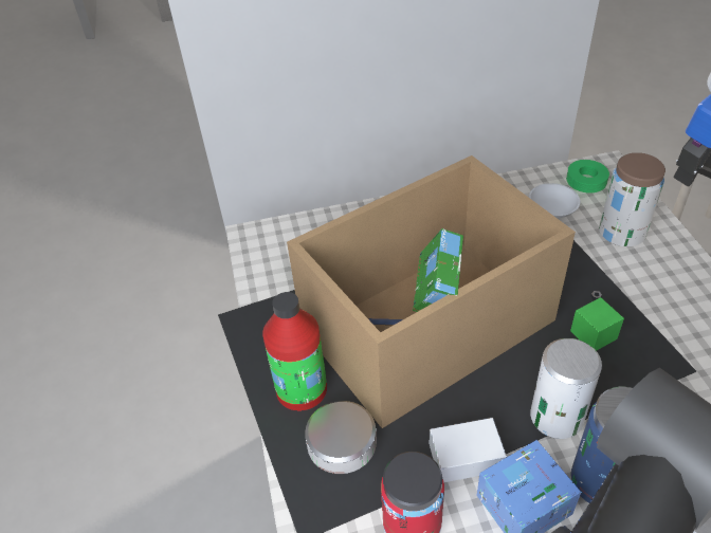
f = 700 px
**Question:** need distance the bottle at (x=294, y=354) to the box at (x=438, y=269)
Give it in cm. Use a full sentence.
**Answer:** Measured point to point, the bottle at (x=294, y=354) and the box at (x=438, y=269) are 19.5 centimeters apart.

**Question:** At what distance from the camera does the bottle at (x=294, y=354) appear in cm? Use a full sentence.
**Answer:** The bottle at (x=294, y=354) has a depth from the camera of 82.3 centimeters.

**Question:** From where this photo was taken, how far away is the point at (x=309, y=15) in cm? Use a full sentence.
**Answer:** By my estimate, the point at (x=309, y=15) is 114.0 centimeters from the camera.

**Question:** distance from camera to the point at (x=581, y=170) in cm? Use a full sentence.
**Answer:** Along the camera's viewing axis, the point at (x=581, y=170) is 120.7 centimeters out.

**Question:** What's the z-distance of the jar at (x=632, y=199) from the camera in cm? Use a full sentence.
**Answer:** The jar at (x=632, y=199) has a depth from the camera of 101.3 centimeters.

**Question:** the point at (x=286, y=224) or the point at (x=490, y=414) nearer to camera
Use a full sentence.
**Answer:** From the camera's viewpoint, the closer of the point at (x=286, y=224) and the point at (x=490, y=414) is the point at (x=490, y=414).

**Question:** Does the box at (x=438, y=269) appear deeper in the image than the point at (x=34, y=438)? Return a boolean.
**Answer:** false

